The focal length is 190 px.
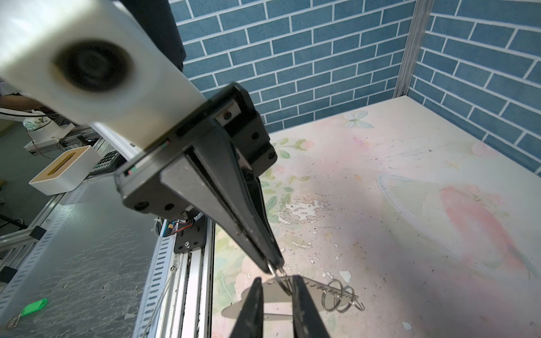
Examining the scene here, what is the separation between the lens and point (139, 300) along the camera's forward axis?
0.377 m

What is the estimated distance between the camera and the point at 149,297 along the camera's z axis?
378mm

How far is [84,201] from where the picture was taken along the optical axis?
0.613 metres

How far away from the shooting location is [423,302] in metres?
0.299

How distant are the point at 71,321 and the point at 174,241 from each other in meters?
0.218

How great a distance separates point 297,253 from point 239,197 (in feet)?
1.065

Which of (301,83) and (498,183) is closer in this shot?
(498,183)

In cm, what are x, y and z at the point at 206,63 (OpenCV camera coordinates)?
(-20.2, -31.1, 56.0)

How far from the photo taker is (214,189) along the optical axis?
0.097 meters

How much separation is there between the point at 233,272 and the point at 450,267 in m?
0.389

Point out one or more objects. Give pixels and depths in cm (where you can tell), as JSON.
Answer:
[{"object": "white box", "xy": [62, 169], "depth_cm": 66.3}, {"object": "keyring", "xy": [338, 297]}, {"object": "green-tagged key", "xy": [31, 307]}]

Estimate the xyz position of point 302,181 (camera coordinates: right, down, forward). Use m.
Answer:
(0.072, 0.012, 0.509)

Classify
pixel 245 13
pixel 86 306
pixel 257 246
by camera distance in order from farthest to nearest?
pixel 245 13 → pixel 86 306 → pixel 257 246

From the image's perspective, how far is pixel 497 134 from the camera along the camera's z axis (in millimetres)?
481

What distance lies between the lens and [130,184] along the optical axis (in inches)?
3.95

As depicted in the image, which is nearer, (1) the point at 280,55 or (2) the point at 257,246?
(2) the point at 257,246

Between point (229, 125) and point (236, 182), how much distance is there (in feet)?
0.123

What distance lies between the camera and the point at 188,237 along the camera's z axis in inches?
17.52
